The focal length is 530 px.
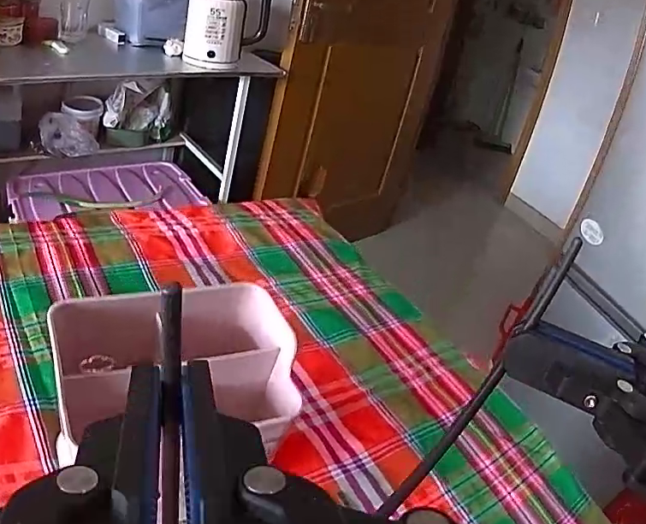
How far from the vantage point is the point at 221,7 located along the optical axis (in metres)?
1.135

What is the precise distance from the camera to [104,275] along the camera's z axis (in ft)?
1.716

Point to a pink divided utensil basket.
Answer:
(180, 352)

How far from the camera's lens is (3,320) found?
0.427m

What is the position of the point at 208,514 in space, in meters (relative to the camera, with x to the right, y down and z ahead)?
(-0.016, 0.039, 0.073)

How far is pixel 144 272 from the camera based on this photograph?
54.8cm

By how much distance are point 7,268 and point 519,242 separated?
8.583 ft

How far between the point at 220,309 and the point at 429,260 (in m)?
1.969

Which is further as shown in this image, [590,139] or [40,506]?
[590,139]

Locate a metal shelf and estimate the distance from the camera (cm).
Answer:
(44, 70), 98.5 cm

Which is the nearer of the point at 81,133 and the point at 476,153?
the point at 81,133

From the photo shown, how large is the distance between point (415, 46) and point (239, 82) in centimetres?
76.9

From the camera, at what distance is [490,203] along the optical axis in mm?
3026

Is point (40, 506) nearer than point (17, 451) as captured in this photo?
Yes

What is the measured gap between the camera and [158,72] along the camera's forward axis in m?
1.123

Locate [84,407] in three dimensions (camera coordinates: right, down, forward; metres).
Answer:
(-0.137, 0.089, 0.280)

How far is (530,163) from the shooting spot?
2.872 m

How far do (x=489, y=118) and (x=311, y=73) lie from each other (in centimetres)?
290.1

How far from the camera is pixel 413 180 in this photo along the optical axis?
2.901 meters
